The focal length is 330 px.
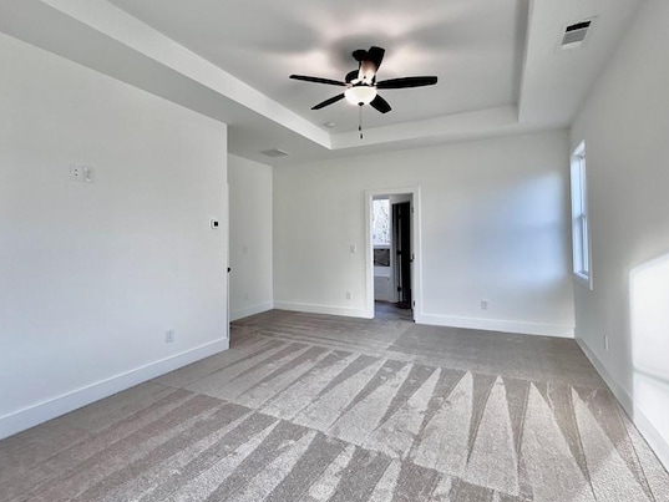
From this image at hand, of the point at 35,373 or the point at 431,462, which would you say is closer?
the point at 431,462

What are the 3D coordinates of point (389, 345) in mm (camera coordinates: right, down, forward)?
(654, 1135, 4013)

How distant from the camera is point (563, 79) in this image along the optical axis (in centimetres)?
296

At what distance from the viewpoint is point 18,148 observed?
221 cm

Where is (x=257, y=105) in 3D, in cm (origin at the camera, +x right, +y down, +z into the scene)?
(-83, -156, 352)

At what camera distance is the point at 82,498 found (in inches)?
64.2

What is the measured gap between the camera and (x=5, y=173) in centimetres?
215

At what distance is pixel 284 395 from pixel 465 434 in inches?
53.8

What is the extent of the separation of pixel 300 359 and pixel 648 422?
2713mm

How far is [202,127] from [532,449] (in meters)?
3.96

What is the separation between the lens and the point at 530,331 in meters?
4.46

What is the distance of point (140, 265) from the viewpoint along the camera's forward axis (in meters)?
2.99

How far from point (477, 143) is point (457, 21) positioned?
2528 millimetres

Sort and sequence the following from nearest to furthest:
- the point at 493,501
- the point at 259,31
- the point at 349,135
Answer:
the point at 493,501 → the point at 259,31 → the point at 349,135

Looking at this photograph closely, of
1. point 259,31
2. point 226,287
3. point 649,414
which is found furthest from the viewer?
point 226,287

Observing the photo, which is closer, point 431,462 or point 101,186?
point 431,462

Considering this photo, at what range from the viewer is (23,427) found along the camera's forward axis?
222 cm

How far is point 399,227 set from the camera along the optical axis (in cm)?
687

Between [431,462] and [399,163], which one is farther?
[399,163]

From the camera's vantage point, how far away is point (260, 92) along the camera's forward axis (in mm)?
3551

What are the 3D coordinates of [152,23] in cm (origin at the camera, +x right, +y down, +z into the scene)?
(-134, -168, 240)

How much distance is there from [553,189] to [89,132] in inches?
200

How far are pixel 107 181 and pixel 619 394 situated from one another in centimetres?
439
